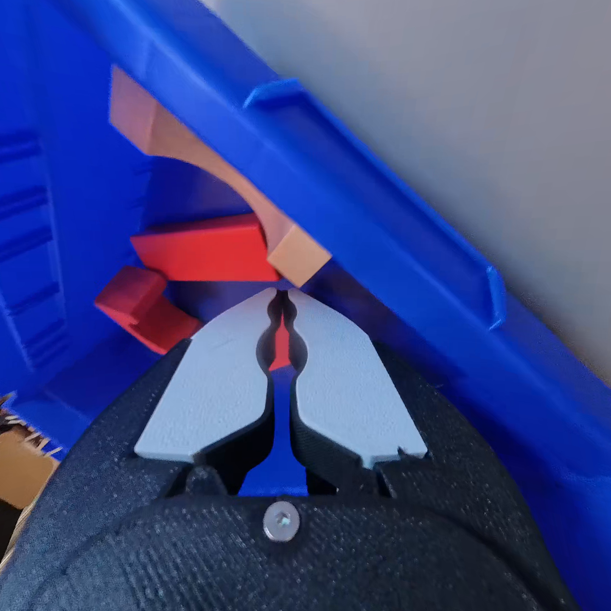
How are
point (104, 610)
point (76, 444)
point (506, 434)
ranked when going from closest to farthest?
point (104, 610) < point (76, 444) < point (506, 434)

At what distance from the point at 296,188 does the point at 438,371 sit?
11.5cm

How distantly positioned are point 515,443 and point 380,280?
7.9 centimetres

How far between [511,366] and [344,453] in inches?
1.93

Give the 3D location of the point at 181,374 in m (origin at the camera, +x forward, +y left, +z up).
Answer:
(0.080, 0.034, -0.019)

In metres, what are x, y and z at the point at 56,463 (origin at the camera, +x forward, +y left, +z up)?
(1.527, 1.354, -0.857)

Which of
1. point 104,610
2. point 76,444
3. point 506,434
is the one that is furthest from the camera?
point 506,434

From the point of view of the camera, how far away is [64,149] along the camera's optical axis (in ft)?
0.337

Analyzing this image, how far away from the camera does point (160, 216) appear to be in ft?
0.547

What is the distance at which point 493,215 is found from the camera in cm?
10.9

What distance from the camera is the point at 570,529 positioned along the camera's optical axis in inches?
3.57

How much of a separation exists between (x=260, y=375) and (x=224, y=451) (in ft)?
0.073

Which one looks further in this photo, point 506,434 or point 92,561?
point 506,434

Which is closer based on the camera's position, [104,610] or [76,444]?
[104,610]

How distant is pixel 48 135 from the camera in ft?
0.312

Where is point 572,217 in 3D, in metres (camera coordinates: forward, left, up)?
(0.101, -0.082, 0.027)

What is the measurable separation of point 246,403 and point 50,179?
11.1 centimetres

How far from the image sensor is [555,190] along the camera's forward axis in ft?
0.324

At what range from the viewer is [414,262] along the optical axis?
7.5 centimetres

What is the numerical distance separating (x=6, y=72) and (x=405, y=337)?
162 mm

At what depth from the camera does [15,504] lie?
1.298 meters

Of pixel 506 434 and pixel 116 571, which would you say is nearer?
pixel 116 571

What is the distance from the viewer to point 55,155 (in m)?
0.102
